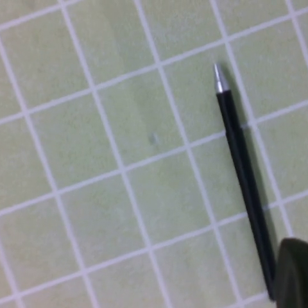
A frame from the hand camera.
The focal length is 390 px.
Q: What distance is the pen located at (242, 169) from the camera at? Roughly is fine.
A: 0.22 m
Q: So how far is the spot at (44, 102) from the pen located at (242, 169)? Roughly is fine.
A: 0.12 m
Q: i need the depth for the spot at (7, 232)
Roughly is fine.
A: 0.22 m
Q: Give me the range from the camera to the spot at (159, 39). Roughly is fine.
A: 0.21 m
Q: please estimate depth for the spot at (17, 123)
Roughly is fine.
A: 0.21 m
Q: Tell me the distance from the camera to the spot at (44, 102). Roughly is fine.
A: 0.21 m
